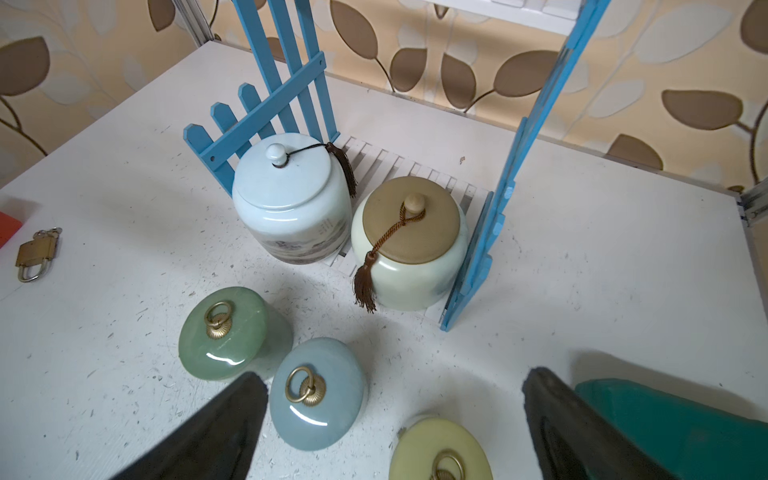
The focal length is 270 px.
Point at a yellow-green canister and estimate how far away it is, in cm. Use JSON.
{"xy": [441, 450], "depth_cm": 20.7}
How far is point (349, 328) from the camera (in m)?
0.338
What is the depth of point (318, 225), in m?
0.288
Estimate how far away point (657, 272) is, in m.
0.379
